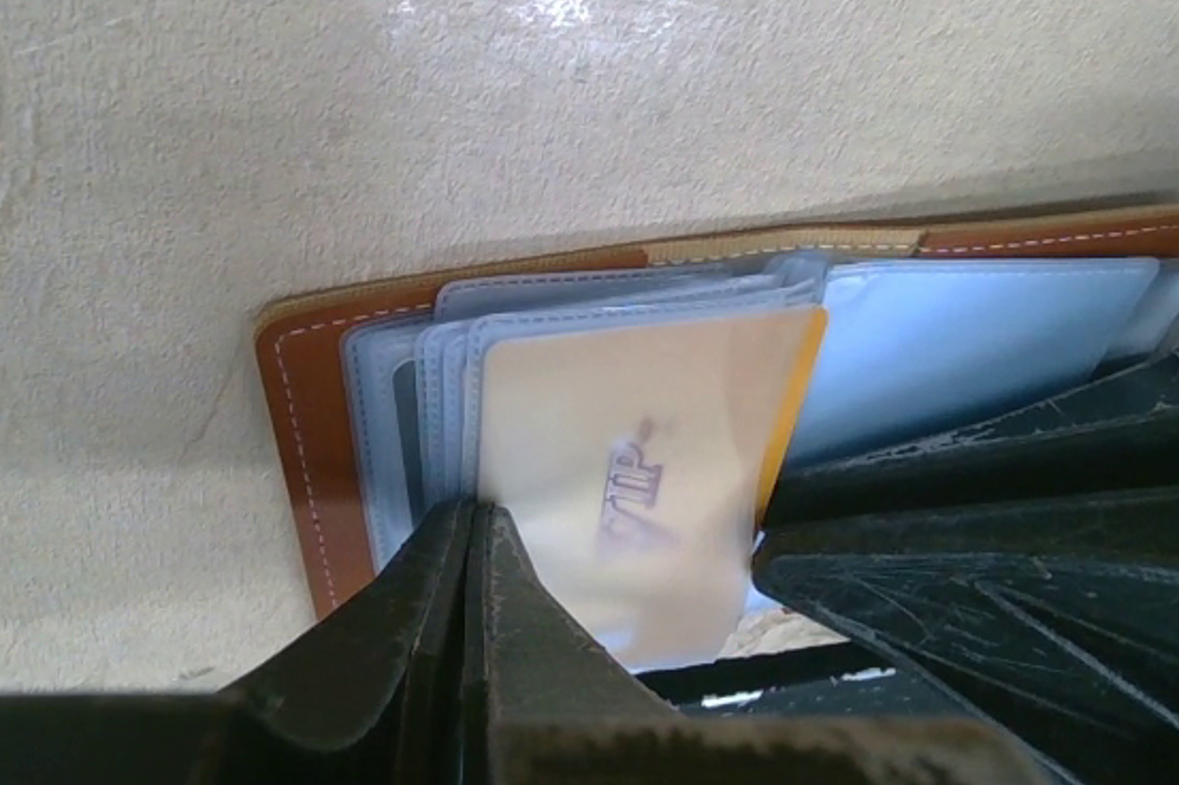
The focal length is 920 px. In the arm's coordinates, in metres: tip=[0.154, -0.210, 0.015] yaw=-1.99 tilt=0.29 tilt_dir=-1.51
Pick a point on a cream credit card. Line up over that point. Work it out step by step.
Cream credit card: pixel (625, 468)
Going straight down, the gripper lands at: (453, 462)
Error right in the picture ≈ 0.026 m
Error up in the picture ≈ 0.005 m
Picture right, in the arm's axes = (cos(yaw), sin(yaw)) = (cos(-1.99), sin(-1.99)) = (-0.407, -0.913)
Picture up, in the arm's axes = (-sin(yaw), cos(yaw)) = (0.913, -0.407)
Move = error right × picture right + error up × picture up = 0.026 × (-0.407, -0.913) + 0.005 × (0.913, -0.407) = (-0.006, -0.026) m
Target = tip + move = (0.154, -0.210) + (-0.006, -0.026) = (0.148, -0.236) m
Distance to move = √((-0.006)² + (-0.026)²) = 0.027 m
Lined up before the move (within 0.02 m)? 0.027 ≥ 0.02, so no
